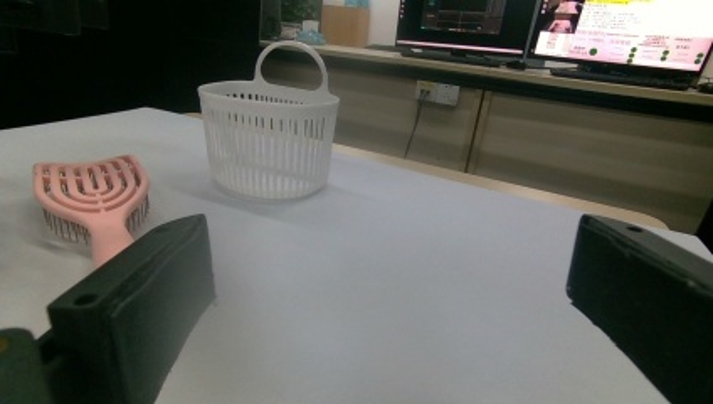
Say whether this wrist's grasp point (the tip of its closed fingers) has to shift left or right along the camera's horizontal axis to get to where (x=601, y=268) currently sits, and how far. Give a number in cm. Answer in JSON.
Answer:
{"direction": "right", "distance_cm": 4.4}

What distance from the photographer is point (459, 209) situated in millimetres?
372

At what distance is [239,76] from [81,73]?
53.1 centimetres

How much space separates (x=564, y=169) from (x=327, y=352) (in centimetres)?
145.1

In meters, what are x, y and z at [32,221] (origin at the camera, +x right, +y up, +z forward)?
(-0.255, -0.015, 0.287)

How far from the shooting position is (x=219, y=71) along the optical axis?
1345mm

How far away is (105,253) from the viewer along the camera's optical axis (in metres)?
0.22

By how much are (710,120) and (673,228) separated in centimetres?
38.5

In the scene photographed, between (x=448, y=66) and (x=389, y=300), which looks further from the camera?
(x=448, y=66)

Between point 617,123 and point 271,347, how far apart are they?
1468 millimetres

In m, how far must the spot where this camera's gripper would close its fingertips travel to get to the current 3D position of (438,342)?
0.13

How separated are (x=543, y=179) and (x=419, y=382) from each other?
56.68 inches

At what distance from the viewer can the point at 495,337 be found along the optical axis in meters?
0.22

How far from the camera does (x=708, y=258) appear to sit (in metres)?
0.32

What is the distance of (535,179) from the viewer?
4.711ft

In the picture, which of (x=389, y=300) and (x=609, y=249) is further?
(x=389, y=300)

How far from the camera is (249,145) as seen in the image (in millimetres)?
327

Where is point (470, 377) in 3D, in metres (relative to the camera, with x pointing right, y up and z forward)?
(0.060, -0.091, 0.188)

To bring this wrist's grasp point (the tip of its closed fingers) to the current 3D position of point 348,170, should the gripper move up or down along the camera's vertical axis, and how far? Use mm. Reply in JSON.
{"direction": "up", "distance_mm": 46}

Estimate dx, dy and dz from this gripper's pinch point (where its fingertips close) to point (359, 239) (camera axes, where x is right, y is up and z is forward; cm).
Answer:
(-0.6, -2.3, 19.0)

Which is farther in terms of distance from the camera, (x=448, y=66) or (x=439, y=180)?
(x=448, y=66)

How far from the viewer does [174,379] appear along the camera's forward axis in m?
0.17

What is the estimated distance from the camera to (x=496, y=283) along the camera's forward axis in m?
0.26

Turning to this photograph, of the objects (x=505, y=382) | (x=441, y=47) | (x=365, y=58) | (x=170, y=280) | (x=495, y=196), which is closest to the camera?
(x=170, y=280)

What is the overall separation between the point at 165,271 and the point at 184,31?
1.46m

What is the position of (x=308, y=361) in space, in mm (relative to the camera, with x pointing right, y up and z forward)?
(-24, -83, 189)

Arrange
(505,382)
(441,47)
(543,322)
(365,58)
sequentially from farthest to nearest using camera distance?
(441,47) > (365,58) > (543,322) > (505,382)
